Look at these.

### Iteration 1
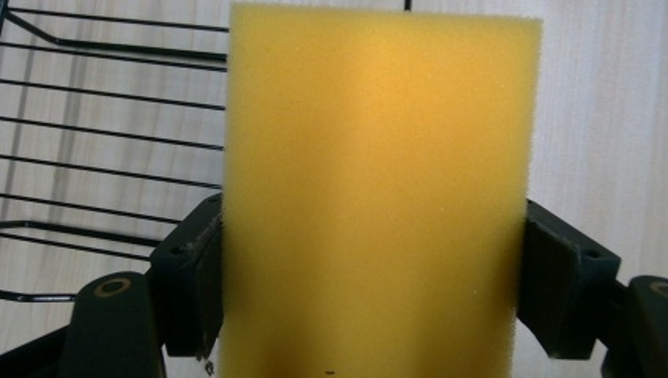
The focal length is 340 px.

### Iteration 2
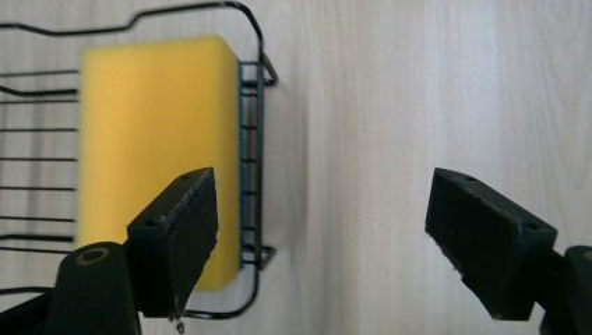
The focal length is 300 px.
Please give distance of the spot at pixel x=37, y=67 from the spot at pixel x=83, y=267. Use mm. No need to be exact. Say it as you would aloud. Two hundred forty millimetres
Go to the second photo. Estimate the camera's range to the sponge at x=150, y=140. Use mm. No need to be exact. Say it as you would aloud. One hundred thirty-nine millimetres
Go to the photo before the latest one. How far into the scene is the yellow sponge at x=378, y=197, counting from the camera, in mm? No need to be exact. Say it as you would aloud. Seventy-one millimetres
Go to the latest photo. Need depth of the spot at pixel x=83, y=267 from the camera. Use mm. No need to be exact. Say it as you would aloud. Sixty millimetres
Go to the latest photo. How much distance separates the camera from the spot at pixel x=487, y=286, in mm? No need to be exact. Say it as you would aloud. Seventy-three millimetres
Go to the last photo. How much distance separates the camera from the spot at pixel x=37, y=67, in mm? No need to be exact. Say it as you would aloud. Two hundred twenty-two millimetres
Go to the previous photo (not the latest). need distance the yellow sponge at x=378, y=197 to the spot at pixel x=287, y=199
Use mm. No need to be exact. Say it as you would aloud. Nineteen millimetres
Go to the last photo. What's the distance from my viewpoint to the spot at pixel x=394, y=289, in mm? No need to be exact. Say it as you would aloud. One hundred seventy-nine millimetres
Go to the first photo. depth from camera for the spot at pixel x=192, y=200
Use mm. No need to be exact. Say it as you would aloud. One hundred eighty-six millimetres
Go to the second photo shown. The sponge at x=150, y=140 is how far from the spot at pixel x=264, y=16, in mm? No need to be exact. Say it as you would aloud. One hundred sixteen millimetres
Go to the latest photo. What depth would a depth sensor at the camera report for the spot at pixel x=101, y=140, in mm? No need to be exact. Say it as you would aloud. One hundred forty-two millimetres
